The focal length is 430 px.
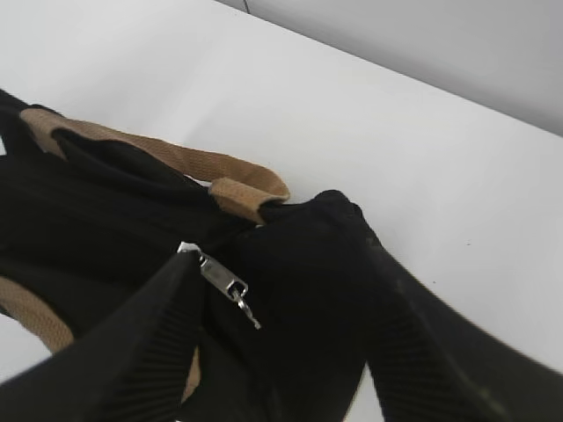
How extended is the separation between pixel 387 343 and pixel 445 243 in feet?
0.864

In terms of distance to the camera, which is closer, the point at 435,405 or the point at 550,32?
the point at 435,405

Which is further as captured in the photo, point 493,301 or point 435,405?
point 493,301

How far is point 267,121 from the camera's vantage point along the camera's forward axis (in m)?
0.420

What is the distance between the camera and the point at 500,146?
34.3cm

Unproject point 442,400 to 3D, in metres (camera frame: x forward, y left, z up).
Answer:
(0.066, -0.024, -0.031)

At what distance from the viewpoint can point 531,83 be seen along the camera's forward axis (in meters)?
0.332

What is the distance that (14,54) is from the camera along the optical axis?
1.909 feet

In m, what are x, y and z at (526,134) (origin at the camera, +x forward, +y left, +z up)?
(0.340, -0.190, 0.048)

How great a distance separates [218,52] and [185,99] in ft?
0.204

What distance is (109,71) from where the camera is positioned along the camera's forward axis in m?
0.511

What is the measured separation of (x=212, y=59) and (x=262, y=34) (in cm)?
6.0

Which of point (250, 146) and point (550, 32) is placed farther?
point (250, 146)

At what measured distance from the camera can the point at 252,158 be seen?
0.413 m

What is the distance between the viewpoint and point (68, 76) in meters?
0.532

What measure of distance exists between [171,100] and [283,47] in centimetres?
13.3

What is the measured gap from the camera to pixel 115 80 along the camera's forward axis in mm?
504
